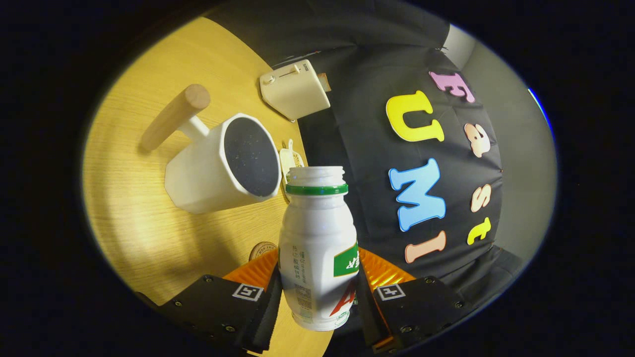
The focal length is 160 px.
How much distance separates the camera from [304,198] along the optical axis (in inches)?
3.67

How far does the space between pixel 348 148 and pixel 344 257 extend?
69.0 cm

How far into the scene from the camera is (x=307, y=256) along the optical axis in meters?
0.086

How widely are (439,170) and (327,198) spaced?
0.827 meters

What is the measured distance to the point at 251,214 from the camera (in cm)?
22.6

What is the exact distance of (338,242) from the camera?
0.293 ft

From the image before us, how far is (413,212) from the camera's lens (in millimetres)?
706

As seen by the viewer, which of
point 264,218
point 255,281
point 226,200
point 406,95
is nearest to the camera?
point 255,281

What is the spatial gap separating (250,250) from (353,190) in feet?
2.000

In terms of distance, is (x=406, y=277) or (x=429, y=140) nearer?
(x=406, y=277)

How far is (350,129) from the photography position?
0.714 m

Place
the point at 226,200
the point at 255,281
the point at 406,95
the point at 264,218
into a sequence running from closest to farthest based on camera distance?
the point at 255,281, the point at 226,200, the point at 264,218, the point at 406,95

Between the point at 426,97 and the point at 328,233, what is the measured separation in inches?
38.31

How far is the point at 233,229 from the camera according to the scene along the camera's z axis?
17.7 cm

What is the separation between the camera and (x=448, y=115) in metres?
0.613

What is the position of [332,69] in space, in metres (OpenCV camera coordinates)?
(0.064, -0.736, 0.684)

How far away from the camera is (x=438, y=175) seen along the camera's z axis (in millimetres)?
666

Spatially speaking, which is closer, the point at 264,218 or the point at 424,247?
the point at 264,218

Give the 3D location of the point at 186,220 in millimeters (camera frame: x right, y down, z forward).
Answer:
(-132, 40, 115)

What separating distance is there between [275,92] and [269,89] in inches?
0.94

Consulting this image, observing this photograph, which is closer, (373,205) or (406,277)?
(406,277)

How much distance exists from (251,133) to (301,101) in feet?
1.192

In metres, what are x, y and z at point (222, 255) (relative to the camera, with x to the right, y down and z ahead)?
(-0.110, 0.090, 0.140)
